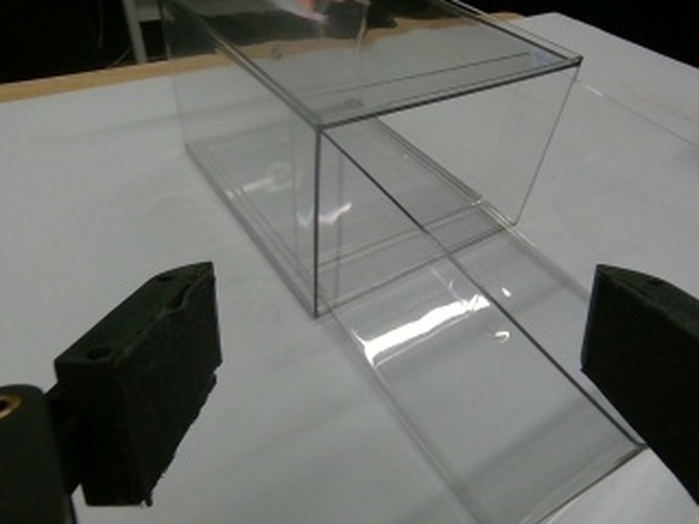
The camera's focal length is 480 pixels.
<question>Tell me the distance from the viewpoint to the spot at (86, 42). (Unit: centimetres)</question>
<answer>144.9 cm</answer>
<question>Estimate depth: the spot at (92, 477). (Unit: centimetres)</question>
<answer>6.8 cm</answer>
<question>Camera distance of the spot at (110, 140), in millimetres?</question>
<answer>352 mm</answer>
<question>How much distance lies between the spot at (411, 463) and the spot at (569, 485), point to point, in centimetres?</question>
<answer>6.7 cm</answer>
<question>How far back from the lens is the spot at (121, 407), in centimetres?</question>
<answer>6.5 cm</answer>
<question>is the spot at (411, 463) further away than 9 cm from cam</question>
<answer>yes</answer>
